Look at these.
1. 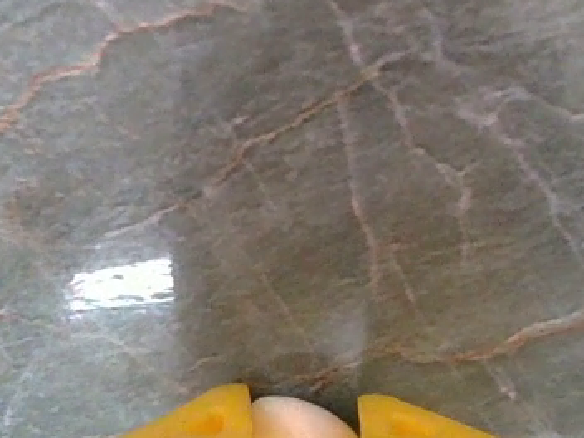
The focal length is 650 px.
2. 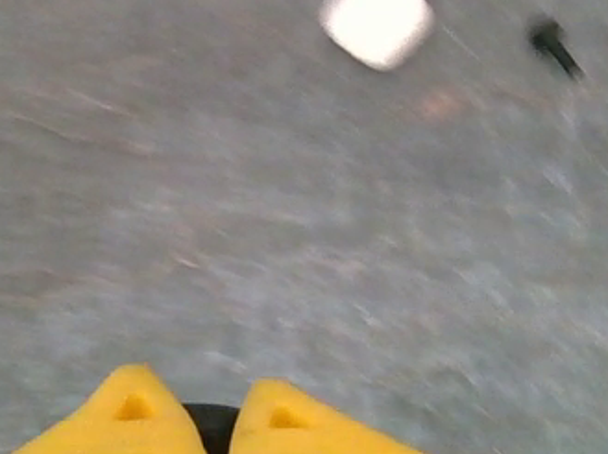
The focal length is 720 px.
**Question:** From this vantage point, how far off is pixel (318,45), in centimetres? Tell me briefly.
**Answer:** Estimated at 39 cm.

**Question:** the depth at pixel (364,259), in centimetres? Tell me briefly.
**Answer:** Roughly 36 cm.

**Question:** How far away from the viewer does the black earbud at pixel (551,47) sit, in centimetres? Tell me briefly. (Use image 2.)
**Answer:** Roughly 35 cm from the viewpoint.

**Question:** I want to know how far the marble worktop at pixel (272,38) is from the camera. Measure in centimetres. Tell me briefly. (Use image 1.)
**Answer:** 7 cm, roughly.

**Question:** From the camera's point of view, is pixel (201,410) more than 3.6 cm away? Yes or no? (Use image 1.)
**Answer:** Yes

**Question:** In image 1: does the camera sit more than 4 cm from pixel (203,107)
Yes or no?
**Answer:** Yes

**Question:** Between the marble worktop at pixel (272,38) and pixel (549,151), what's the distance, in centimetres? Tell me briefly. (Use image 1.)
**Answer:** 3 cm

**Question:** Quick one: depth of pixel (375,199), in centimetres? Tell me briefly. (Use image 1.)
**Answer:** Maybe 8 cm.

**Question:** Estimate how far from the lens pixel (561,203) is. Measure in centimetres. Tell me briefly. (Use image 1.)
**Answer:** Approximately 7 cm.

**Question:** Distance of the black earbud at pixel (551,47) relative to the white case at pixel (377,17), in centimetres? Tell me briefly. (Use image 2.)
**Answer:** About 8 cm, straight-line.

